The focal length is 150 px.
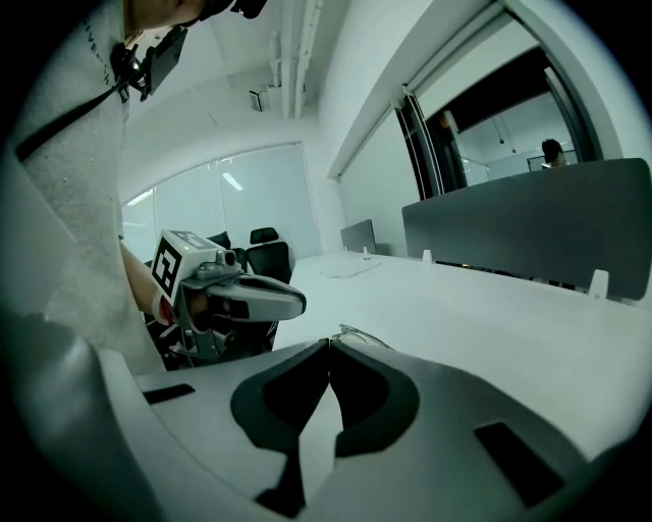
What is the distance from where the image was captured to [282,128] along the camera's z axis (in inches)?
71.59

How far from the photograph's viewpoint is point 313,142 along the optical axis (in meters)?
1.944

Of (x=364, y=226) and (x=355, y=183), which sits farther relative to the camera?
(x=355, y=183)

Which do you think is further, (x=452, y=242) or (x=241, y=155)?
(x=241, y=155)

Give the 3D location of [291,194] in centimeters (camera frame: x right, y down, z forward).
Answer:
(-49.8, -92.7, 198.2)

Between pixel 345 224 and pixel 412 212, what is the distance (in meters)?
1.582

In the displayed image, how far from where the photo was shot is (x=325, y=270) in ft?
2.889

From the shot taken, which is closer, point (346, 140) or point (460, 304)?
point (460, 304)

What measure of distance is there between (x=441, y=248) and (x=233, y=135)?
9.184 feet

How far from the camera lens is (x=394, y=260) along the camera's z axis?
2.593ft

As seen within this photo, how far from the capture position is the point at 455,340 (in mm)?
184

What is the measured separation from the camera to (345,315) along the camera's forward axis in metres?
0.350

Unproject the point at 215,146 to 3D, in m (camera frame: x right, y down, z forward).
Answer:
(-1.631, -1.675, 1.622)

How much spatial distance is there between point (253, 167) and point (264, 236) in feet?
3.290

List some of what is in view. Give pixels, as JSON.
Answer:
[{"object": "glasses", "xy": [364, 335]}]

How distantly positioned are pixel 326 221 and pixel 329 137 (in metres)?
1.096

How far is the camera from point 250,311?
0.140 m

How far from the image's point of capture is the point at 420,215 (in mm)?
579
